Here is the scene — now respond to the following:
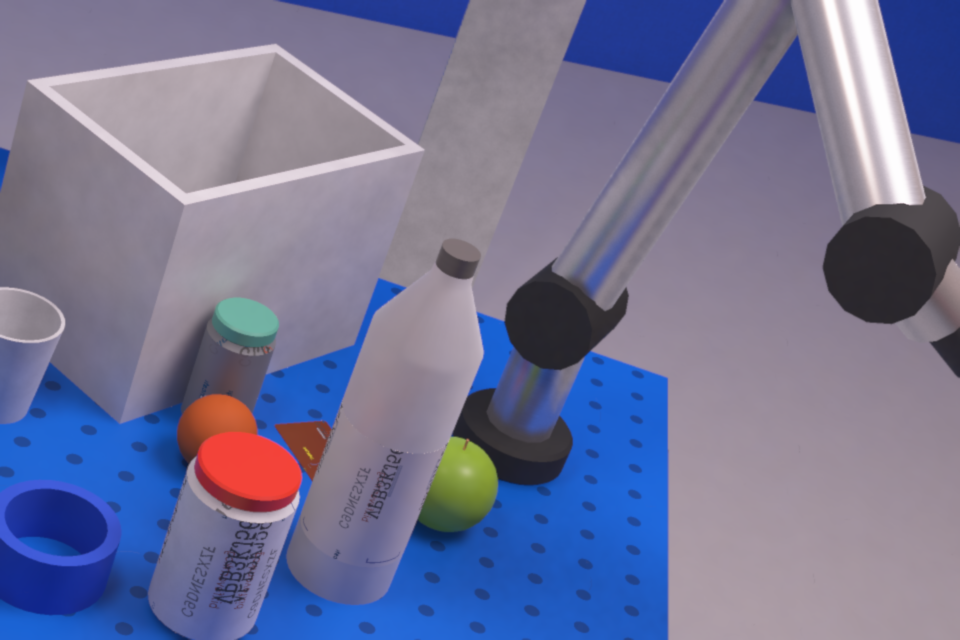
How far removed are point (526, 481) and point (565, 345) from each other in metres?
0.15

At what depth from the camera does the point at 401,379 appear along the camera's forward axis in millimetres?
1391

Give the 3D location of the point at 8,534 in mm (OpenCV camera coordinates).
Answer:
(-340, 155, 1361)

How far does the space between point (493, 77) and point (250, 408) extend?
145.0 centimetres

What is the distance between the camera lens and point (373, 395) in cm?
140.8

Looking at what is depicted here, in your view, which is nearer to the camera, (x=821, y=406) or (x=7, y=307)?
(x=7, y=307)

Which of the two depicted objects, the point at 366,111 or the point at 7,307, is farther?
the point at 366,111

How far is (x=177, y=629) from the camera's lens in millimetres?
1396

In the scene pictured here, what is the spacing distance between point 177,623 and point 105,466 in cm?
19.9

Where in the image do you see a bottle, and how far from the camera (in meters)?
(390, 433), 1.414 meters

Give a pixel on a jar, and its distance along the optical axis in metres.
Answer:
(225, 537), 1.349 metres

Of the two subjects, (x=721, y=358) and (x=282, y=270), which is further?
(x=721, y=358)

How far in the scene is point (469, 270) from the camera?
54.24 inches

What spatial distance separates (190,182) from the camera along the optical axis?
1803 mm

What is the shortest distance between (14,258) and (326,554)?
40.1 cm

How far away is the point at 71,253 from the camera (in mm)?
1587

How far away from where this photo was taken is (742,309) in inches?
144.15

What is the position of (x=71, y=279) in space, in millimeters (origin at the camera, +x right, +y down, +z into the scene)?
(-345, -34, 1594)

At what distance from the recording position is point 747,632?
2.78 metres
